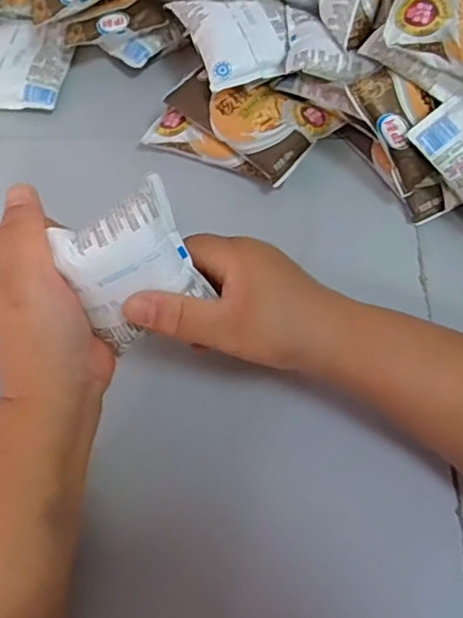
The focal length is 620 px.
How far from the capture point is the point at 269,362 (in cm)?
34.7

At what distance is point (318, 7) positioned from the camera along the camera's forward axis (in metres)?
0.483

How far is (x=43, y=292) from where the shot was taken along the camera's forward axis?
1.103 feet

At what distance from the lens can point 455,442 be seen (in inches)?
13.59

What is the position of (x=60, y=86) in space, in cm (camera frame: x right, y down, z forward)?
(-16.2, -21.2, 57.1)

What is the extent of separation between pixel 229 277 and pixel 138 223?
6.0 cm

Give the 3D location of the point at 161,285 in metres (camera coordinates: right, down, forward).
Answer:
(-0.039, -0.015, 0.350)

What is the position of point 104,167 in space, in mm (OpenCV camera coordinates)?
(-109, -123, 525)

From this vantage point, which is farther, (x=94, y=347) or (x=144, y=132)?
(x=144, y=132)

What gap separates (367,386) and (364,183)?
0.711ft

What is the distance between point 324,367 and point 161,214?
0.126m

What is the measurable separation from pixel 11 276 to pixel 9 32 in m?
0.372

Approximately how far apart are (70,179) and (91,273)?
212mm

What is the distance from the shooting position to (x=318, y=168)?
1.684 feet

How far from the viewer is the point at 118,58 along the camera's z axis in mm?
584

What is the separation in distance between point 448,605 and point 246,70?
1.300 ft

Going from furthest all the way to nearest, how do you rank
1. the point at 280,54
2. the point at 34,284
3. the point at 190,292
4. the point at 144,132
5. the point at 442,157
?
1. the point at 144,132
2. the point at 280,54
3. the point at 442,157
4. the point at 190,292
5. the point at 34,284

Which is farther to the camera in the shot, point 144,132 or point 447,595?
point 144,132

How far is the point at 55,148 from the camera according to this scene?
1.762 feet

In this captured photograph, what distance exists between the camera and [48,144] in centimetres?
54.0

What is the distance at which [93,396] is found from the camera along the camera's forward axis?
0.368 m

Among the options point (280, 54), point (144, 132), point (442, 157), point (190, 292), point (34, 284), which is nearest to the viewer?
point (34, 284)

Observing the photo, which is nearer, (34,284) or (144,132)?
(34,284)
